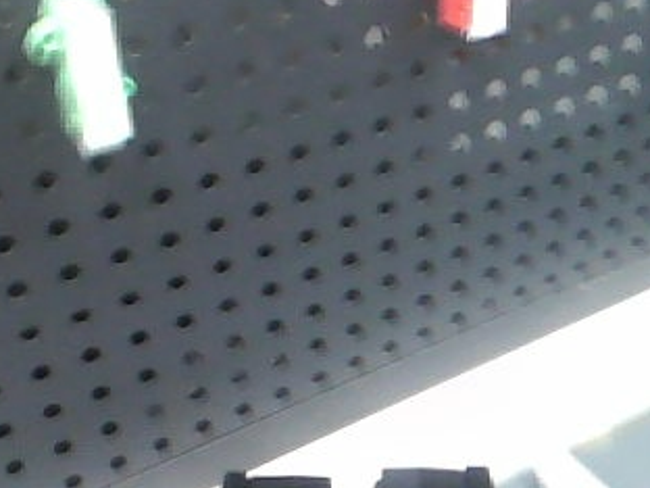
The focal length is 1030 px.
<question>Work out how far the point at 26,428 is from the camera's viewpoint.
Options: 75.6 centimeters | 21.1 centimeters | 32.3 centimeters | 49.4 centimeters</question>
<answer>32.3 centimeters</answer>
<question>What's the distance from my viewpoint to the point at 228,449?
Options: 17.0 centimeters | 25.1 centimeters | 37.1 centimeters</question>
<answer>37.1 centimeters</answer>
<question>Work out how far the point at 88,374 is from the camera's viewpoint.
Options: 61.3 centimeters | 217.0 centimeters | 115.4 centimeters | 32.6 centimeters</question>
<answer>32.6 centimeters</answer>
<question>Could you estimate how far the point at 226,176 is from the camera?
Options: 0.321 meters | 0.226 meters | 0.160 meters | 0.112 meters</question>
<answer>0.321 meters</answer>
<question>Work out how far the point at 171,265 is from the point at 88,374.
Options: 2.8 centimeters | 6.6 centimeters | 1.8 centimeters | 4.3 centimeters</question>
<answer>4.3 centimeters</answer>
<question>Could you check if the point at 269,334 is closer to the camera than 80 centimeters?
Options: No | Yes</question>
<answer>Yes</answer>
